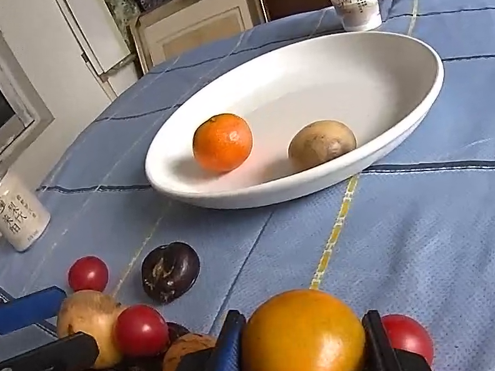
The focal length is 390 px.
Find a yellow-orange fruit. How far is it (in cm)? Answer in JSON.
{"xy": [303, 351], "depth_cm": 9.8}
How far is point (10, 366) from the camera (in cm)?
12.6
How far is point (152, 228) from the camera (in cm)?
30.0
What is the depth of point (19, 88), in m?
1.11
